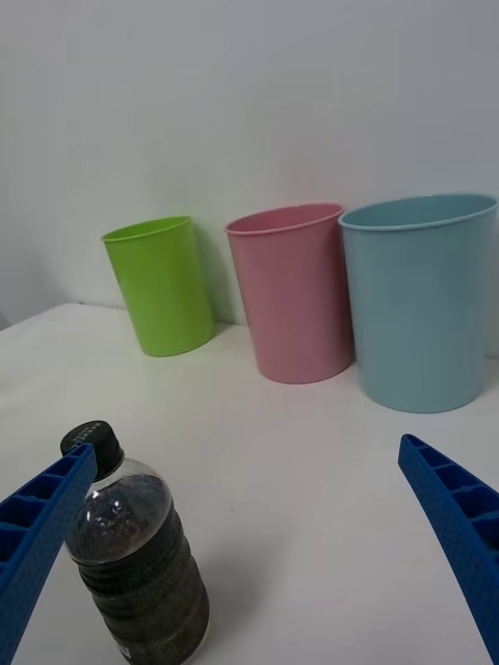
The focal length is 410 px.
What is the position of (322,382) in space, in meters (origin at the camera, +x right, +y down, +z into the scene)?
(0.109, 0.066, 0.574)

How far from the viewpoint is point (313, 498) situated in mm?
392

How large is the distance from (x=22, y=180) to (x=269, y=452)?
38.77 inches

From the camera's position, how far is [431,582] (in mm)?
300

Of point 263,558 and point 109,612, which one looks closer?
point 109,612

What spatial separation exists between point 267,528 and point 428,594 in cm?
13.8

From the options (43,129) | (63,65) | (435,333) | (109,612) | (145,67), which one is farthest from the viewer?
(43,129)

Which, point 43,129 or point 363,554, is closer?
point 363,554

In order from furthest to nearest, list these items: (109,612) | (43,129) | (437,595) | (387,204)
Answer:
(43,129), (387,204), (437,595), (109,612)

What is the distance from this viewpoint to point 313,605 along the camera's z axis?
0.988ft

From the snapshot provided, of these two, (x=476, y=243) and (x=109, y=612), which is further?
(x=476, y=243)

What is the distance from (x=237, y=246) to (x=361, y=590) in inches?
15.43

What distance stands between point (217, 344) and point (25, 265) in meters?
0.826

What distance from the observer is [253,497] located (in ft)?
1.336

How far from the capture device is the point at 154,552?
0.244 m

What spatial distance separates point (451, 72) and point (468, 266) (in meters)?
0.226

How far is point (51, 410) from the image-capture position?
0.636m

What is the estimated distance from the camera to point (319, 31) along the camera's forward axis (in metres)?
0.500

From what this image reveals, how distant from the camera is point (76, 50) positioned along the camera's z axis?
0.735 metres

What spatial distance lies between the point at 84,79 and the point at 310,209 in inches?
20.30

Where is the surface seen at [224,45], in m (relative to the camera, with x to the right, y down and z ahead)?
(-0.030, -0.415, 0.576)

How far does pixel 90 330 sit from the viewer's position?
0.938 meters

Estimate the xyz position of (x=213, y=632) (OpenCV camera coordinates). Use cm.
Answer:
(-2.3, 21.8, 29.6)
